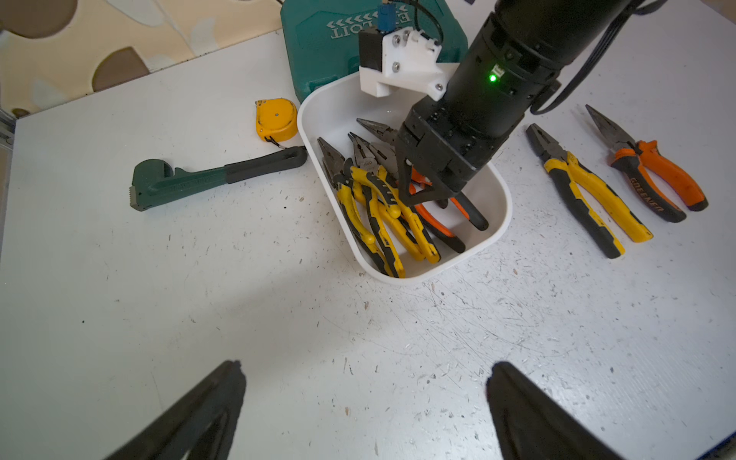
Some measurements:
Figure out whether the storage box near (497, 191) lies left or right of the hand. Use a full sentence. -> For alignment with the storage box near (497, 191), the direction of travel is right.
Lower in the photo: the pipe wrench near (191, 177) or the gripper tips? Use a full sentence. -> In the photo, the gripper tips appear lower than the pipe wrench near (191, 177).
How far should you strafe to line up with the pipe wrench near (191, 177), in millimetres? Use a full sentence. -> With respect to the gripper tips, the lateral displacement of the pipe wrench near (191, 177) is 228 millimetres to the left.
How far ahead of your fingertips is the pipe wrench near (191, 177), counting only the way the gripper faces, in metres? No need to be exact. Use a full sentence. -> The gripper's remaining advance to be level with the pipe wrench near (191, 177) is 0.26 metres.
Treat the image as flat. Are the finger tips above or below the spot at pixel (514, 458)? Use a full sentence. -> The finger tips appear above the spot at pixel (514, 458) in the image.
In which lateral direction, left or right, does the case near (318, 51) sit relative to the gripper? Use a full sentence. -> From the hand's current position, the case near (318, 51) is to the left.
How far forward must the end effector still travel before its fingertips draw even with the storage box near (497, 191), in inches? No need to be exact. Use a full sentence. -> Measured along the approach axis, the fingertips are short of the storage box near (497, 191) by 7 inches.
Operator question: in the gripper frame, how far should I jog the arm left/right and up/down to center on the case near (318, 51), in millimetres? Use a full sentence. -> The alignment correction needed for the case near (318, 51) in the gripper's frame is 66 millimetres to the left and 131 millimetres up.
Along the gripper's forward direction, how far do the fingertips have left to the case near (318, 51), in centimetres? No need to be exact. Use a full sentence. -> The forward offset of the case near (318, 51) from the gripper's fingertips along the approach axis is 35 centimetres.
